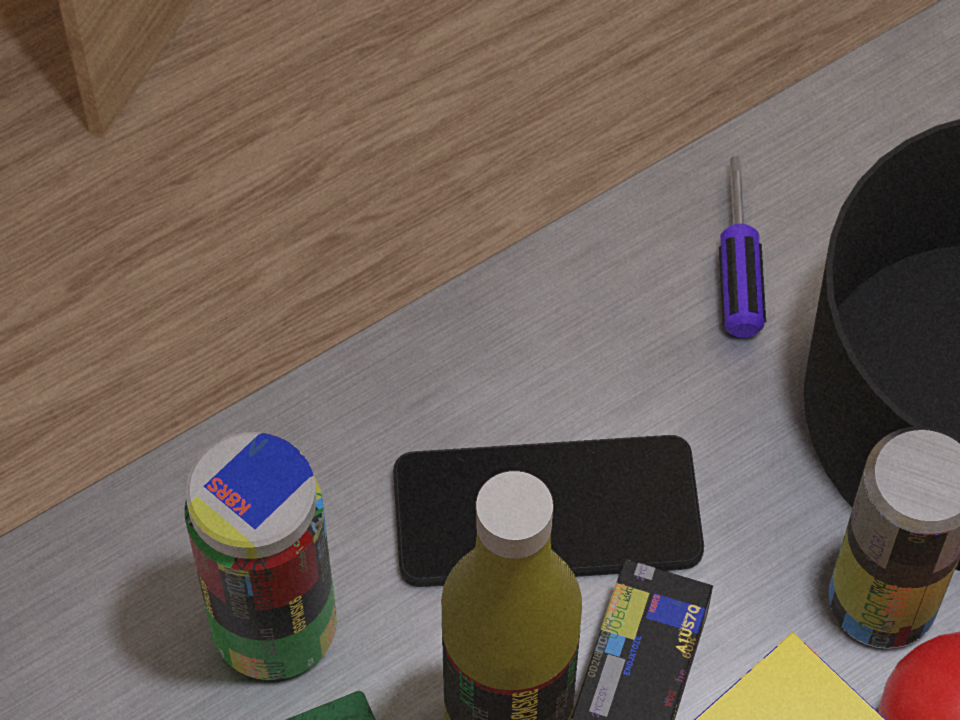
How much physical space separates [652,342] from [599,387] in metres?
0.039

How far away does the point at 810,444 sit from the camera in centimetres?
122.9

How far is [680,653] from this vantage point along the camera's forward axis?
1133 mm

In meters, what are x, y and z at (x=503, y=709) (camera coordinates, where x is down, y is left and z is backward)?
(0.152, -0.010, -1.059)

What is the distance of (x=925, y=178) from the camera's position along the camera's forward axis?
121.9cm

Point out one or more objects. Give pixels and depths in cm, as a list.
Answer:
- phone [587,489]: 120.7 cm
- jar [261,555]: 104.6 cm

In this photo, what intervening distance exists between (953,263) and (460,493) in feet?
0.958

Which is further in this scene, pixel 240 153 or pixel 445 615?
pixel 240 153

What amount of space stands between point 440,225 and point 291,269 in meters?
0.130

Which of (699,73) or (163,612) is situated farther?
(699,73)

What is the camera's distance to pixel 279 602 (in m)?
1.085

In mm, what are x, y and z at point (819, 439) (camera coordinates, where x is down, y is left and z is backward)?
(40, -169, -1213)

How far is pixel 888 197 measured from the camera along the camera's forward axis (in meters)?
1.212

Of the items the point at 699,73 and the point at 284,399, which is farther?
the point at 699,73

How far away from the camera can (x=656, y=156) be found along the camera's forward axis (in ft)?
6.764

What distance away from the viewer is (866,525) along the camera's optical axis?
1.086 meters

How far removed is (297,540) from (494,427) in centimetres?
20.3

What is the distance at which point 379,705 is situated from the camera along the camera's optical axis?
1159 millimetres
